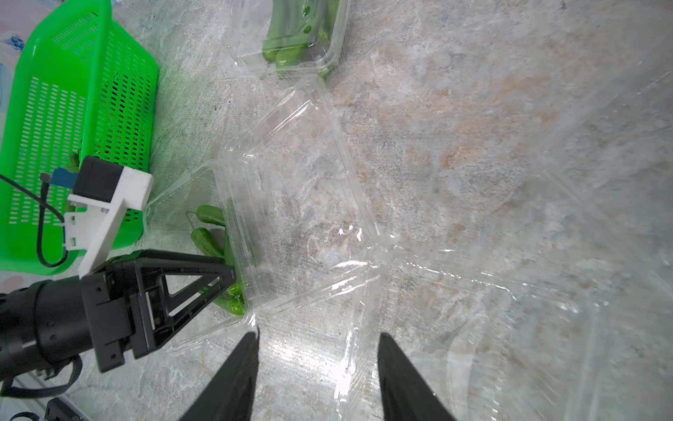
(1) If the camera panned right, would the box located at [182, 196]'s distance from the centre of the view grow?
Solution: yes
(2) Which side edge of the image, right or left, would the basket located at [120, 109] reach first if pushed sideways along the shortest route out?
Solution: left
